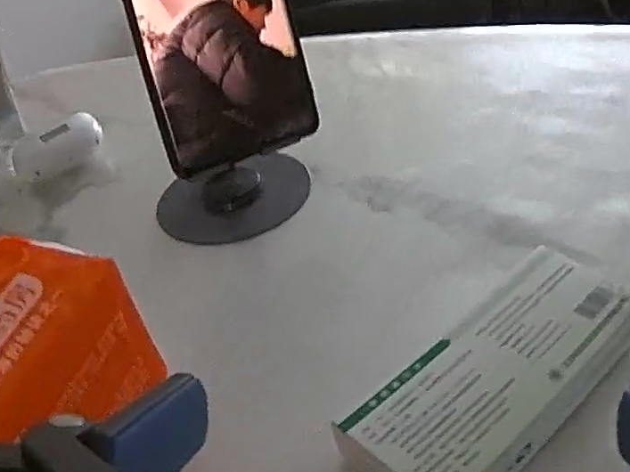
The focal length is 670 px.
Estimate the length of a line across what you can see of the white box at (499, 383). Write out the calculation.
Real size ≈ 5.1 cm
Edge pixels: (447, 331), (551, 435)
Size in pixels = sqrt((551 - 447)^2 + (435 - 331)^2) = 147 px
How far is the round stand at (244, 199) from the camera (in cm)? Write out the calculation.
Real size ≈ 8.6 cm
Edge pixels: (159, 225), (310, 180)
Size in pixels = sqrt((310 - 159)^2 + (225 - 180)^2) = 158 px
Distance from the camera = focal length * real size / size in pixels = 670 * 8.6 / 158 = 36.5 cm
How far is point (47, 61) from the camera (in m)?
0.645
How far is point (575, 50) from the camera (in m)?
0.478
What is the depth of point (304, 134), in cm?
31.6
